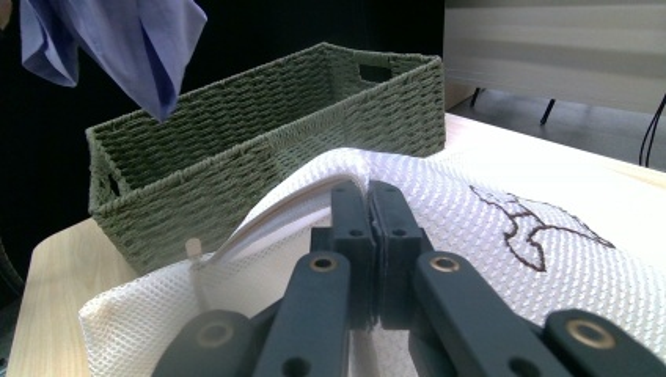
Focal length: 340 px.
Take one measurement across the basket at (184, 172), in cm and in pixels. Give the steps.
Physical size ~ 37.5 cm
Edges: (89, 211), (442, 83)
Size in pixels = sqrt((442 - 89)**2 + (211 - 83)**2) = 375 px
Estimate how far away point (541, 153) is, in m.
0.40
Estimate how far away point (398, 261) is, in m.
0.08
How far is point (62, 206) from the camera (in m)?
0.85
